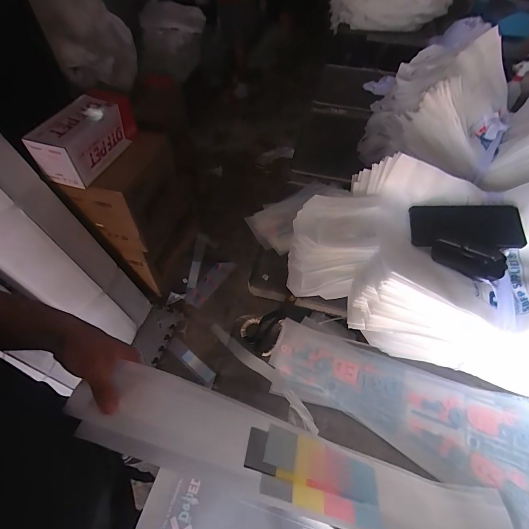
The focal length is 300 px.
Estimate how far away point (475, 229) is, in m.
0.504
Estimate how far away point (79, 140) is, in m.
0.969
